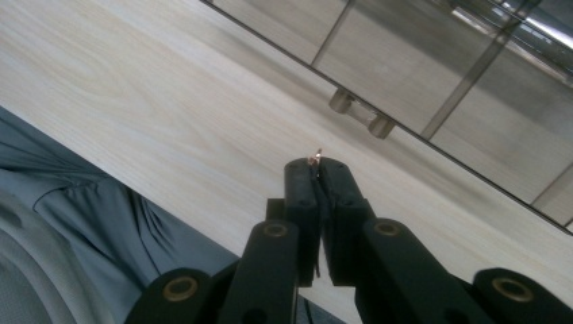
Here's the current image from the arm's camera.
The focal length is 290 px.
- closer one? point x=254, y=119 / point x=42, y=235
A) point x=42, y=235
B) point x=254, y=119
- B) point x=254, y=119
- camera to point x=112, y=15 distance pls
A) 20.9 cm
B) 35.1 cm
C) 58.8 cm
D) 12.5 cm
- A) 20.9 cm
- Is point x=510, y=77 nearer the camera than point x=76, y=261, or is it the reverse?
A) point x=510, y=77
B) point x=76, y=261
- A) point x=510, y=77
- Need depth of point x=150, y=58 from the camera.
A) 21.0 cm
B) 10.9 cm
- A) 21.0 cm
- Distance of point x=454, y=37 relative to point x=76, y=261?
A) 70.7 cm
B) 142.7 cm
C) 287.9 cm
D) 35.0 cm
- D) 35.0 cm
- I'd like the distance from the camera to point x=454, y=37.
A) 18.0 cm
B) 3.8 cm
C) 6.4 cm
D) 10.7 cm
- A) 18.0 cm
